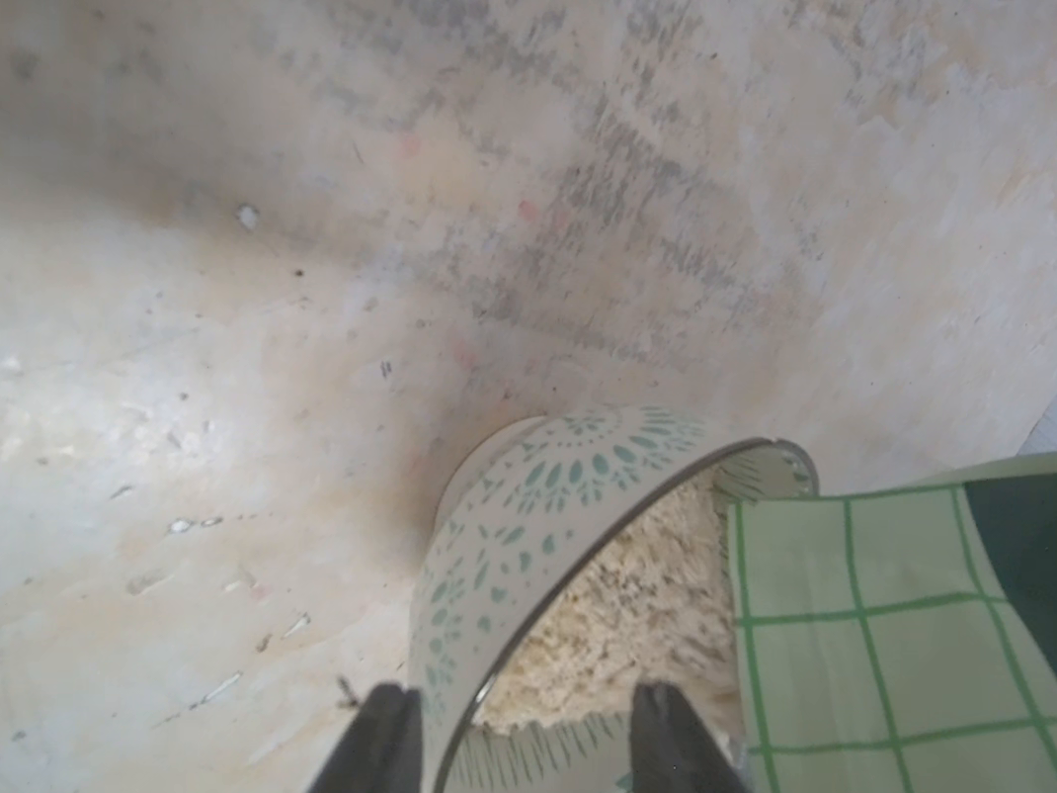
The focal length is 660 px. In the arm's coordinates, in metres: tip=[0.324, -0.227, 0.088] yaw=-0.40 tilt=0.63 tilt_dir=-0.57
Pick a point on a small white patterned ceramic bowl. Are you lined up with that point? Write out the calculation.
Small white patterned ceramic bowl: at (500, 544)
Spot straight below the gripper: (310, 413)
Gap right in the picture ≈ 0.021 m
Gap up in the picture ≈ -0.014 m
Picture right, in the arm's axes = (cos(yaw), sin(yaw)) = (cos(-0.40), sin(-0.40)) = (0.921, -0.389)
Picture up, in the arm's axes = (-sin(yaw), cos(yaw)) = (0.389, 0.921)
Move = gap right * picture right + gap up * picture up = 0.021 * (0.921, -0.389) + (-0.014) * (0.389, 0.921) = (0.014, -0.021) m
New position = tip + move = (0.324, -0.227) + (0.014, -0.021) = (0.338, -0.248) m
Length of the move = sqrt(0.014^2 + (-0.021)^2) = 0.025 m
Lined up (within 0.02 m)? 0.025 >= 0.02, so no
